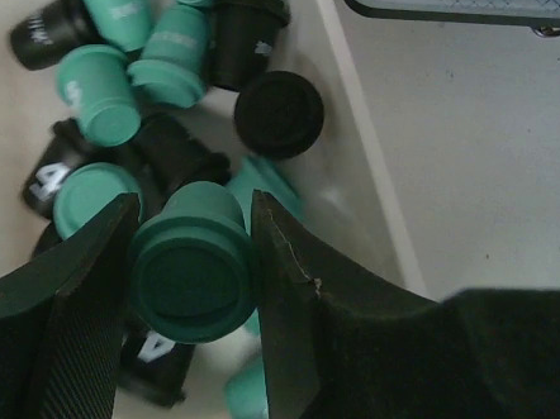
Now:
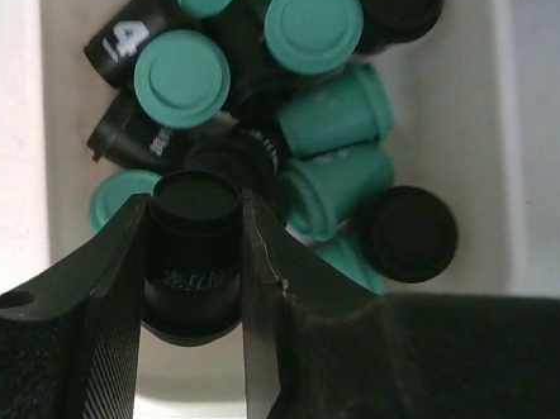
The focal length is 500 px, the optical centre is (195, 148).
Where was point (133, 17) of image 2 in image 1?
[52, 160]
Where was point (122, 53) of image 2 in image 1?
[47, 192]
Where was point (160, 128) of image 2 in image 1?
hidden
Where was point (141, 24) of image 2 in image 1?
[60, 165]
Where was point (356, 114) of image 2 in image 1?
hidden
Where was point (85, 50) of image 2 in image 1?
[21, 195]
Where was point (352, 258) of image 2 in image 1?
hidden
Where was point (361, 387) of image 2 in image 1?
on the gripper
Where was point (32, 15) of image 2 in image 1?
out of view
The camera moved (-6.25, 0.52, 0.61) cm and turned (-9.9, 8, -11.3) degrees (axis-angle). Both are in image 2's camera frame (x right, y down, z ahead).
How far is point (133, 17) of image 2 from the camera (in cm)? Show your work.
Same point in image 1: (52, 160)
Lens distortion: small
Without the rotation = (52, 160) rotated by (9.9, -8, 11.3) degrees = (-21, 34)
Disparity in x = -21 - 133 = -154 px
Pixels from centre = -21 - 195 = -216 px
Depth = (focal length × move right - pixels from centre × move ahead) / disparity = (500 × (-6.25) - (-216) × 0.61) / (-154) = (-3125 - (-131.76)) / (-154) = -2993.24 / (-154) = 19.4 cm
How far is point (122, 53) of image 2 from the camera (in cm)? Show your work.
Same point in image 1: (47, 192)
Lens distortion: small
Without the rotation = (47, 192) rotated by (9.9, -8, 11.3) degrees = (-31, 67)
Disparity in x = -31 - 122 = -153 px
Pixels from centre = -31 - 195 = -226 px
Depth = (focal length × move right - pixels from centre × move ahead) / disparity = (500 × (-6.25) - (-226) × 0.61) / (-153) = (-3125 - (-137.86)) / (-153) = -2987.14 / (-153) = 19.5 cm
